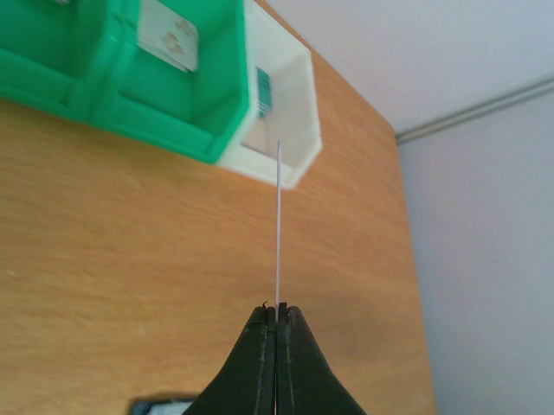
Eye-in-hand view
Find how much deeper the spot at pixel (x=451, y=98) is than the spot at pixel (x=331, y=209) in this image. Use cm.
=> ~24.4 cm.
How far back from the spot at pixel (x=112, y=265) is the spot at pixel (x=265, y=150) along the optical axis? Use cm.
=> ~18.2 cm.
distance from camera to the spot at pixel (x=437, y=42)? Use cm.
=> ~63.6 cm.
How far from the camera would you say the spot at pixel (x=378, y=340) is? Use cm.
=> ~55.6 cm.
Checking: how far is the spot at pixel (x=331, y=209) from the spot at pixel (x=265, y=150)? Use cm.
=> ~16.2 cm.
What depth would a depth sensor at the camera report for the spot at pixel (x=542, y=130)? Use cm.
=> ~71.4 cm.
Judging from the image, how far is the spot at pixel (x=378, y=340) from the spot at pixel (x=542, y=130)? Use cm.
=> ~57.4 cm.
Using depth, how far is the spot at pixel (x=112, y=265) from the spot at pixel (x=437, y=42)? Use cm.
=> ~67.5 cm.
